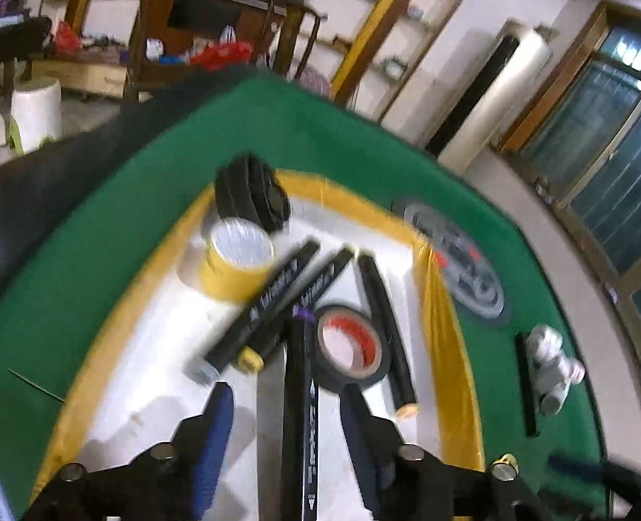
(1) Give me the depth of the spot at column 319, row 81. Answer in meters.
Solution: 1.835 meters
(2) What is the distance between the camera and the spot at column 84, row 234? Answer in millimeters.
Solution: 166 millimeters
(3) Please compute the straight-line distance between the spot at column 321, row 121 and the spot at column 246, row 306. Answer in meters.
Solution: 0.458 meters
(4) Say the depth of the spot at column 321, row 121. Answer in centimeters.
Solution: 53.5 centimeters
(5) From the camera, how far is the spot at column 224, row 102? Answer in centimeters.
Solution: 41.5 centimeters
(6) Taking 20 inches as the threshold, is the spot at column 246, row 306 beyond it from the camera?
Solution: No
